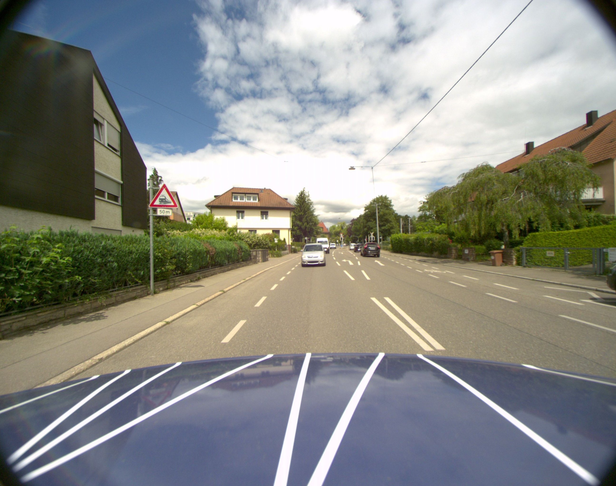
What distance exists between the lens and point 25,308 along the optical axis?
3657 mm

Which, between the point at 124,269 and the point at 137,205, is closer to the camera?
the point at 124,269

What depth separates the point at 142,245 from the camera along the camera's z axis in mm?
6712

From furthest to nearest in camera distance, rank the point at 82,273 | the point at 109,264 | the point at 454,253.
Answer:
the point at 454,253
the point at 109,264
the point at 82,273

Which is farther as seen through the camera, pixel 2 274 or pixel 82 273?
pixel 82 273

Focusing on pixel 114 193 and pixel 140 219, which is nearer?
pixel 114 193

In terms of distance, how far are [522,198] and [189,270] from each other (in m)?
17.5

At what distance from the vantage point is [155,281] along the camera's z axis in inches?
269

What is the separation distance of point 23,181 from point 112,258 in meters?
4.92

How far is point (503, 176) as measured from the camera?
13268 millimetres

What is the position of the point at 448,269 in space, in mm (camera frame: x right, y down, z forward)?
(8637, 1517, 13396)

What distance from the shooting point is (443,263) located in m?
16.5

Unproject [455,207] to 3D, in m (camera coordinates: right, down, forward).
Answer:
(11.10, -2.86, 16.36)

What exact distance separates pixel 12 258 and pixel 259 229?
28516 millimetres

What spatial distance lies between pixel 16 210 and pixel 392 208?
76.6 metres

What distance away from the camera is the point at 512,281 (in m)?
9.51

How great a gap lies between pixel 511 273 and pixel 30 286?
54.5ft

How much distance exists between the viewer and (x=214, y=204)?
98.8 feet

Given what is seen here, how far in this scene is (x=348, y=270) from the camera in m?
12.7

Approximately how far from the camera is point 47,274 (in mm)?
4104

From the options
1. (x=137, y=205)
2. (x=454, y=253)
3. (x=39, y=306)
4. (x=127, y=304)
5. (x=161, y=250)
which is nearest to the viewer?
(x=39, y=306)

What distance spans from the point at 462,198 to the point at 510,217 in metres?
2.78

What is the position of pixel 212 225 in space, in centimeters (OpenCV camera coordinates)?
(-1154, -243, 2575)
